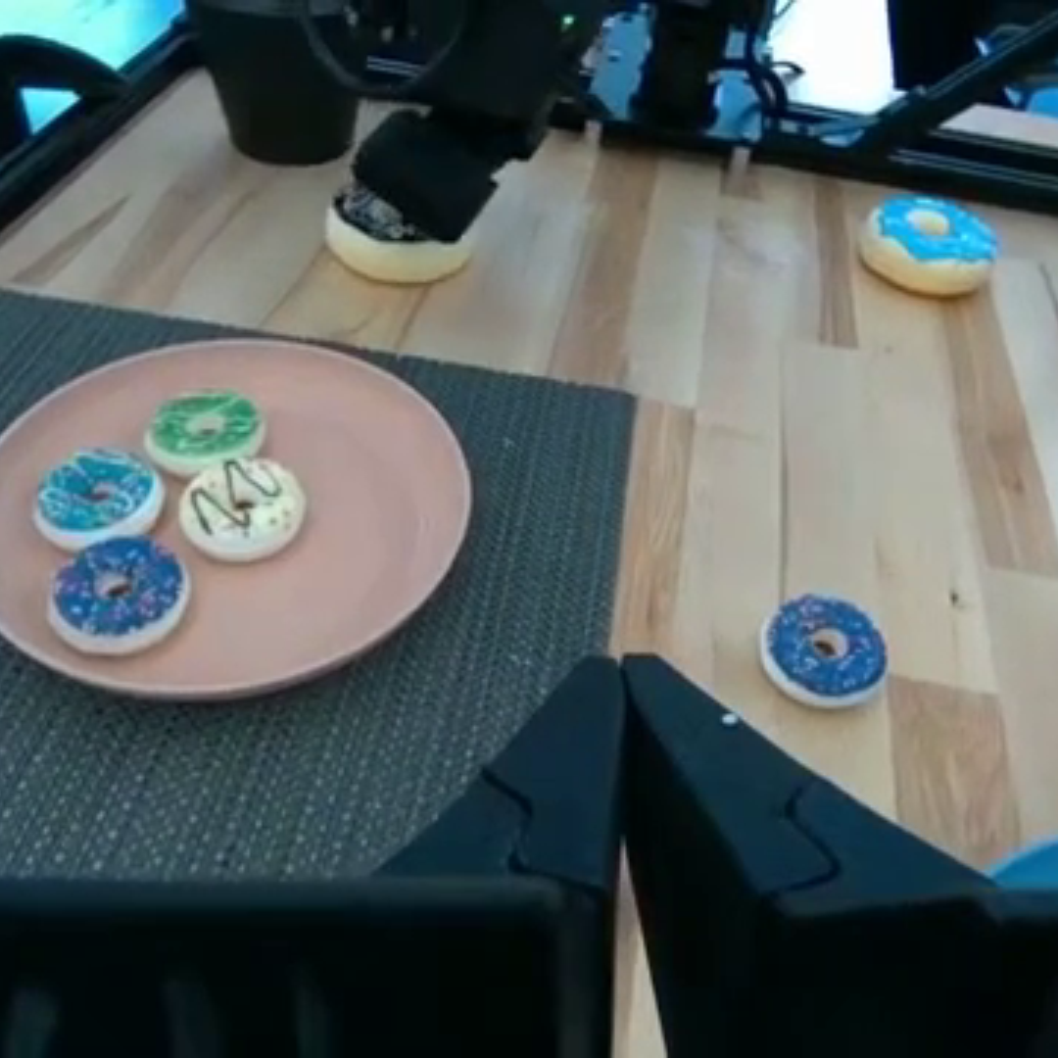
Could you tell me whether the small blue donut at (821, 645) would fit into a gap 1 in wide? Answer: no
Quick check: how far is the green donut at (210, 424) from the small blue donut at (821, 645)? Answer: about 10.7 in
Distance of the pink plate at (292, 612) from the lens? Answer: about 14.4 in
